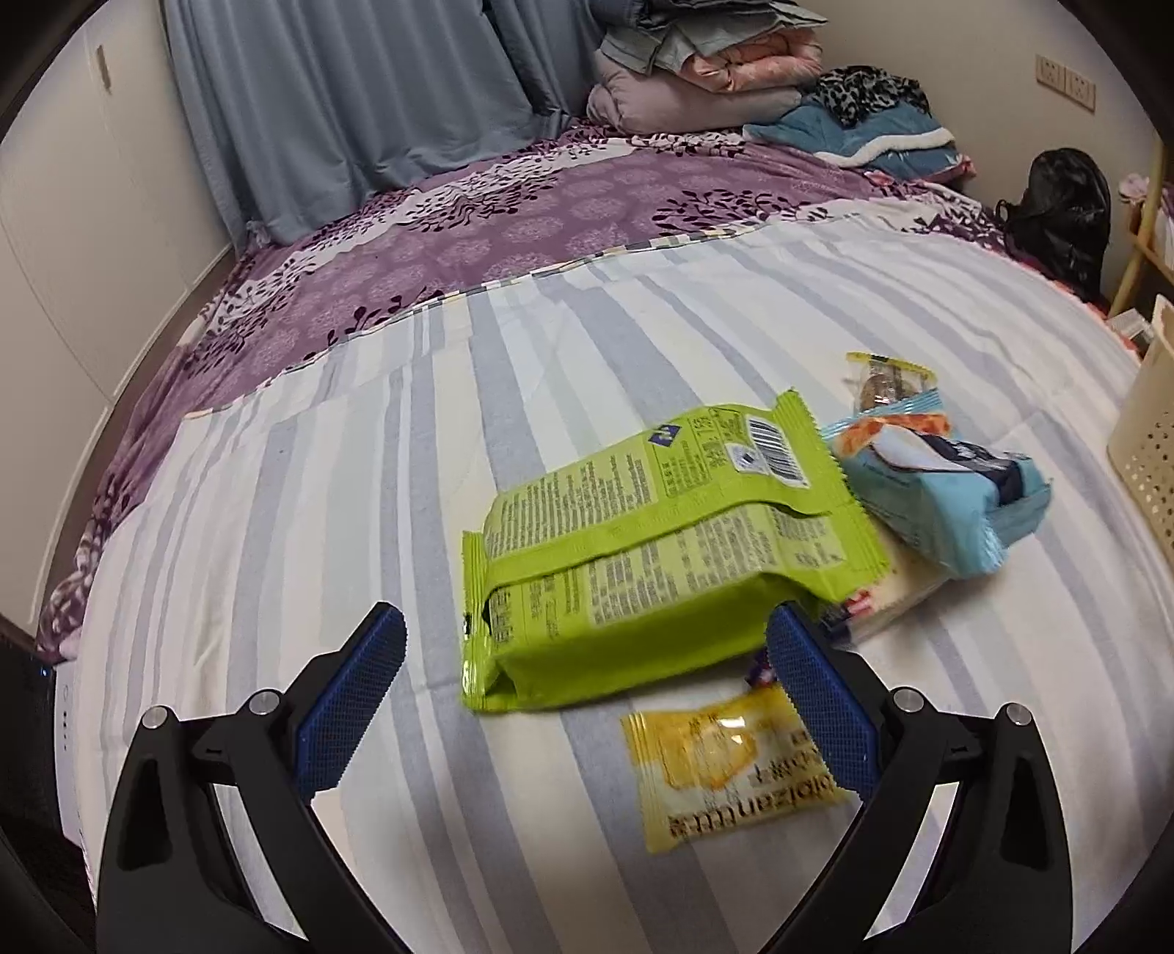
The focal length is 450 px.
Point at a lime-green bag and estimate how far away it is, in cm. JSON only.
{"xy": [661, 544], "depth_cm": 12.5}
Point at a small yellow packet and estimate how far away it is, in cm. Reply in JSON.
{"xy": [734, 771], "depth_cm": 11.9}
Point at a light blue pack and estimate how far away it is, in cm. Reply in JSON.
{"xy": [947, 500], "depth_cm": 10.5}
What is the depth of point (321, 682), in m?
0.07
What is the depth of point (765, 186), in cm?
64.9
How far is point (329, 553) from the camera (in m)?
0.22
